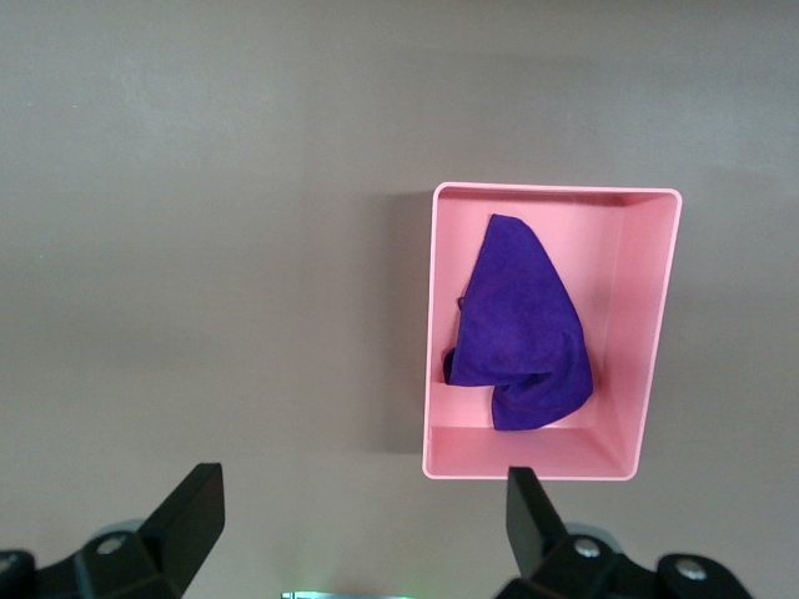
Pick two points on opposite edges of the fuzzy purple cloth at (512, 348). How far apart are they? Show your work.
Actual size ≈ 21.1 cm
Endpoints: (473, 270), (549, 422)
Size in the image = √((549 - 473)² + (422 - 270)²) = 170 px
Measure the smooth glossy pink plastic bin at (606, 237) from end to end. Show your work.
Actual size ≈ 33.0 cm
Endpoints: (546, 478), (557, 187)
Size in the image = √((557 - 546)² + (478 - 187)²) = 291 px
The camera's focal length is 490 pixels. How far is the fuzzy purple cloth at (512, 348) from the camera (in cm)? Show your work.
Distance from the camera = focal length · actual size / size in the image = 490 · 21.1 / 170 = 60.8 cm
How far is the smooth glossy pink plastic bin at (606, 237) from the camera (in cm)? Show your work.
Distance from the camera = focal length · actual size / size in the image = 490 · 33.0 / 291 = 55.6 cm
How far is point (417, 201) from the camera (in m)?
0.558
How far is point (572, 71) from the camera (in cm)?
52.3
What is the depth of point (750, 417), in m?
0.629
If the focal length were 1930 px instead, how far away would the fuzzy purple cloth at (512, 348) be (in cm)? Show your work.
Distance from the camera = focal length · actual size / size in the image = 1930 · 21.1 / 170 = 239.5 cm
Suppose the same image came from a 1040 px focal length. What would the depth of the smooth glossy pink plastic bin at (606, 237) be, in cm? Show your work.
Distance from the camera = focal length · actual size / size in the image = 1040 · 33.0 / 291 = 117.9 cm
